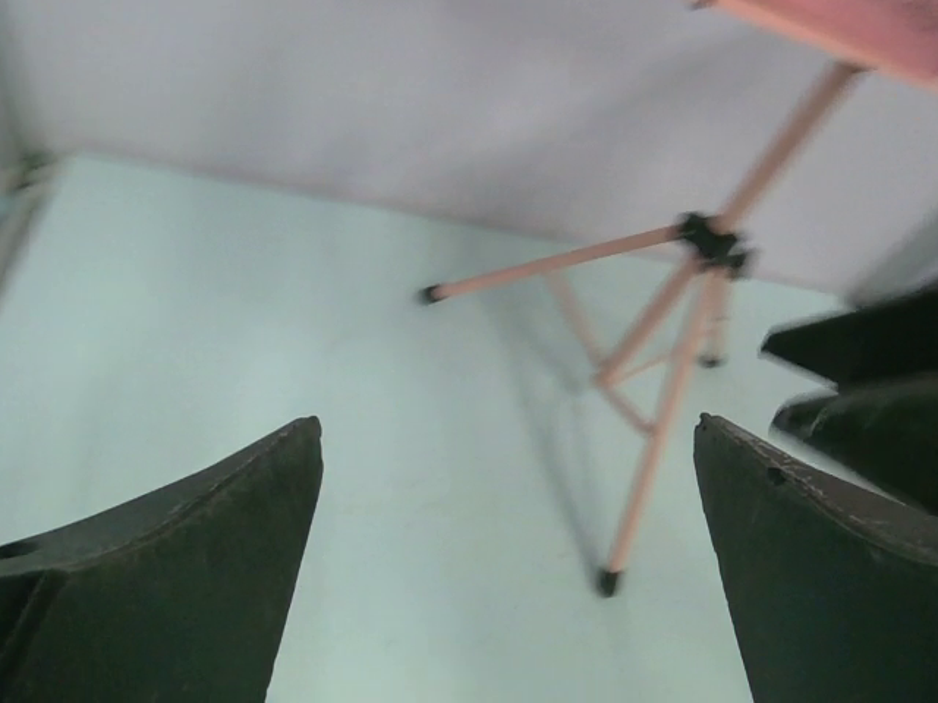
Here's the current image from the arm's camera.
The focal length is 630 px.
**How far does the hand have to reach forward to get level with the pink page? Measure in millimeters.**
Approx. 280 mm.

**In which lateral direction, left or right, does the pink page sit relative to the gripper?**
Right for the pink page.

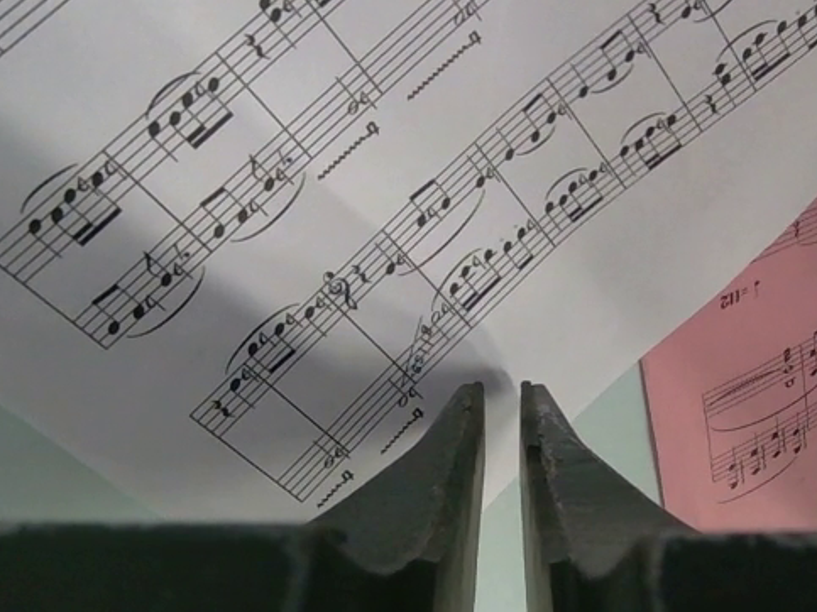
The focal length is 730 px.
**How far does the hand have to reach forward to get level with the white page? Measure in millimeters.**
Approx. 12 mm.

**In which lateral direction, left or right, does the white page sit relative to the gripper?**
Left for the white page.

